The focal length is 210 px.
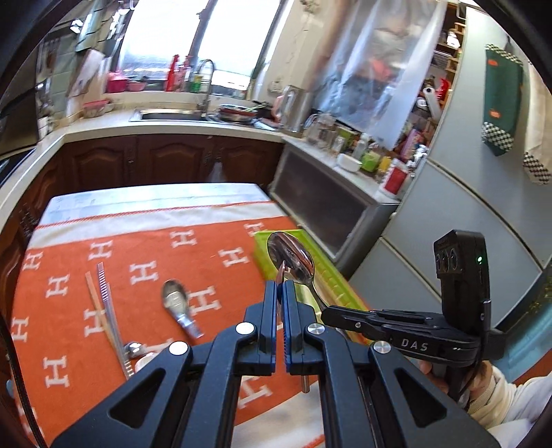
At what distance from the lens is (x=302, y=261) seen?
20.4 cm

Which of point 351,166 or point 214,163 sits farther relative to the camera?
point 214,163

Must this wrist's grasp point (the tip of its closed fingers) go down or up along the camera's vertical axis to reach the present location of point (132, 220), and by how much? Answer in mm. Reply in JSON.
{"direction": "up", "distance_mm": 64}

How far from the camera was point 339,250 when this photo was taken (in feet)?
2.780

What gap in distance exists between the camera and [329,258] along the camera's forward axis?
2.907 feet

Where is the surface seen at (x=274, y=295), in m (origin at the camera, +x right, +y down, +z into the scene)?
(0.000, 0.032, 0.109)

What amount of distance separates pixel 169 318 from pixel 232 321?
0.095 metres

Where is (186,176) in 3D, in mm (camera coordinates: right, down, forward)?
(-412, -267, 910)

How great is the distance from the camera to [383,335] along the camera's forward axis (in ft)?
0.418

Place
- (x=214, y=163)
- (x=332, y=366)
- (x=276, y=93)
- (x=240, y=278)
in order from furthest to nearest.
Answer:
(x=276, y=93)
(x=214, y=163)
(x=240, y=278)
(x=332, y=366)

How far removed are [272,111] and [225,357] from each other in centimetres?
139.9

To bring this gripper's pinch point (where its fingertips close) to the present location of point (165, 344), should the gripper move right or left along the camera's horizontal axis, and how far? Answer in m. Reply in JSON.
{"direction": "left", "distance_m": 0.145}

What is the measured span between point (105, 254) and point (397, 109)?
1.170m

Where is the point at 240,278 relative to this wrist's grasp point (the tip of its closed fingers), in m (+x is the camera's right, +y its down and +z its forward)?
(-0.061, 0.044, 0.235)

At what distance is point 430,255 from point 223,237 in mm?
626

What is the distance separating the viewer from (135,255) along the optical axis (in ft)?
1.053

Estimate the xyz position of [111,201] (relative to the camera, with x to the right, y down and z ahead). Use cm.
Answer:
(-40.4, -7.9, 40.6)

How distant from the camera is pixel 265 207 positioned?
58.8 cm

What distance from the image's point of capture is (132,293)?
26.4 cm

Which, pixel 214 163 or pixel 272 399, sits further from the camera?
pixel 214 163

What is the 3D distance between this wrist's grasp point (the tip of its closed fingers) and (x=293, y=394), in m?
0.202

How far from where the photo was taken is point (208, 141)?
0.859 meters

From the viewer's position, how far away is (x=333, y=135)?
3.281 ft

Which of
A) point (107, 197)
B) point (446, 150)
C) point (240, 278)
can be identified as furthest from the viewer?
point (446, 150)

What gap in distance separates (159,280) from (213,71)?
1228 millimetres

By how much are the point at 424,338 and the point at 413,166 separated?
2.557 ft

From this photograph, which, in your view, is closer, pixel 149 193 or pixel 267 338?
pixel 267 338
